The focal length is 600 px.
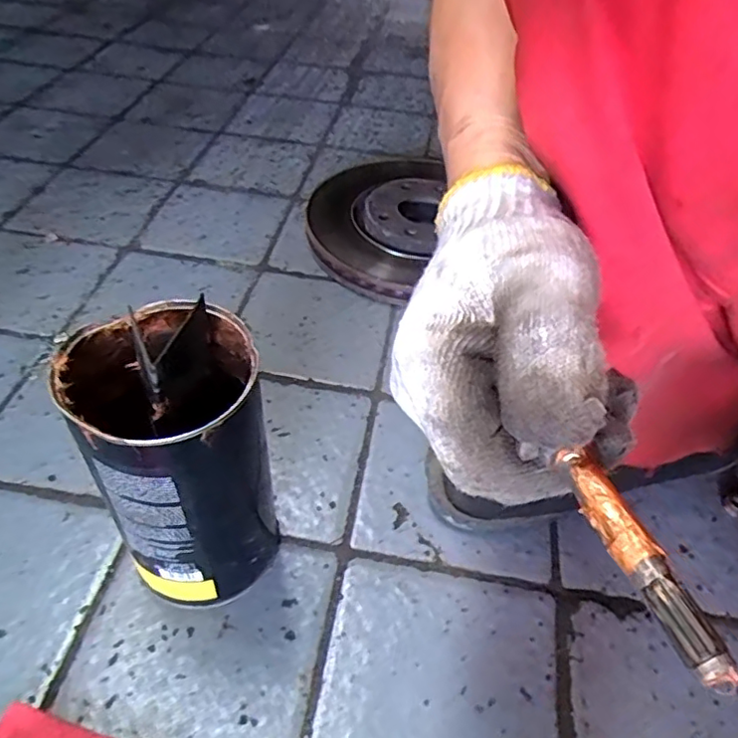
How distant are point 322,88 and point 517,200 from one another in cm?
90.1

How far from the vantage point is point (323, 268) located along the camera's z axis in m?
0.663

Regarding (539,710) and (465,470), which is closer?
(465,470)

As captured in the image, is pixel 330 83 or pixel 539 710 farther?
pixel 330 83

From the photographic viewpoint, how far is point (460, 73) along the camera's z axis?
29.9 cm

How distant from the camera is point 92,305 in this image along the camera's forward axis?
1.985 ft

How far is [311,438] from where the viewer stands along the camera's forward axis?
0.503 m

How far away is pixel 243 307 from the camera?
2.020 feet

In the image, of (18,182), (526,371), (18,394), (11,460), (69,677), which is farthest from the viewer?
(18,182)

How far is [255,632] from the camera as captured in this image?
0.390 m

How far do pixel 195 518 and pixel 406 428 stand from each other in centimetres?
23.5

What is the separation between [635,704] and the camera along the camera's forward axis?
0.372m

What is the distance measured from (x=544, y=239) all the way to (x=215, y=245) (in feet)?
1.798

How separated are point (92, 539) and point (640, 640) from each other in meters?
0.383

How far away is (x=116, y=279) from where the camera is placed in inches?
24.89

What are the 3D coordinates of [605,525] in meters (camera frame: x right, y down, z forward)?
(0.063, 0.042, 0.159)

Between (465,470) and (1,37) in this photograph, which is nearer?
(465,470)

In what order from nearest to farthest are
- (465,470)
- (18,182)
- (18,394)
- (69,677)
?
(465,470) < (69,677) < (18,394) < (18,182)

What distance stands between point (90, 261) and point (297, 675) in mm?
491

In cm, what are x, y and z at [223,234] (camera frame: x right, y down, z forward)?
(-17.2, -15.9, 70.5)

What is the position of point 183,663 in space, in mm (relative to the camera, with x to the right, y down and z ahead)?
(-115, 183, 371)

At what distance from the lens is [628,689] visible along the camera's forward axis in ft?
1.240

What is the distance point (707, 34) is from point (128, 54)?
1135 millimetres
